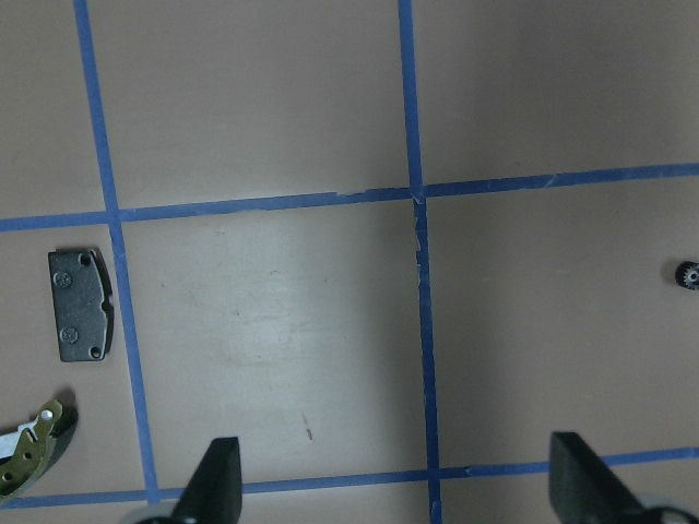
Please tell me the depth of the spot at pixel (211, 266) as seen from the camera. roughly 40.5 cm
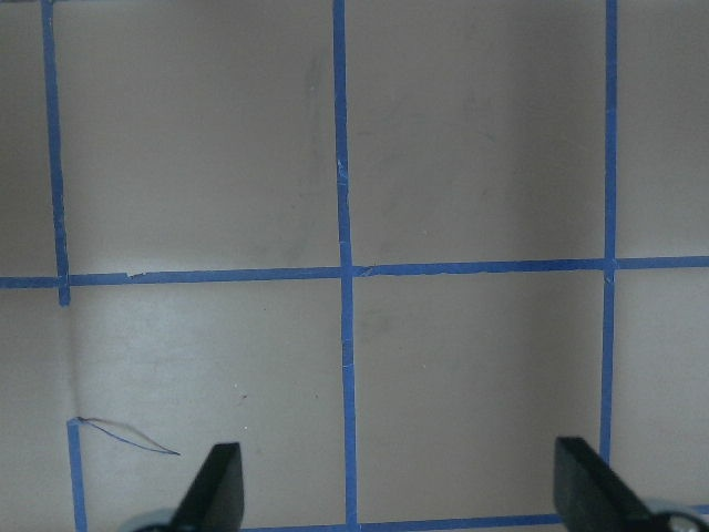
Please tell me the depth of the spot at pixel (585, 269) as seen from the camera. roughly 46.5 cm
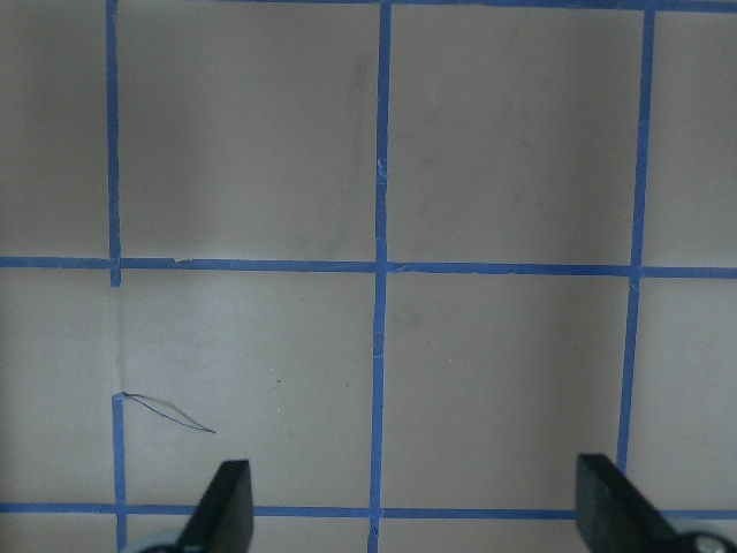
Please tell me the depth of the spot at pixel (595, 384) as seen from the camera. roughly 51.1 cm
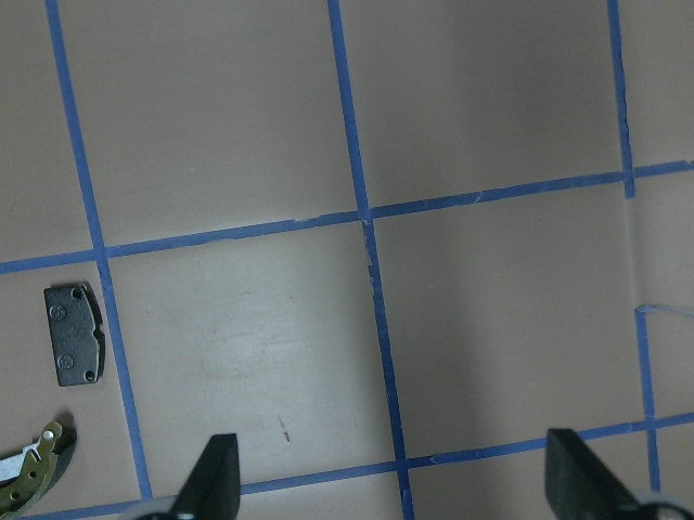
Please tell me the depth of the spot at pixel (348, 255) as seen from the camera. roughly 45.6 cm
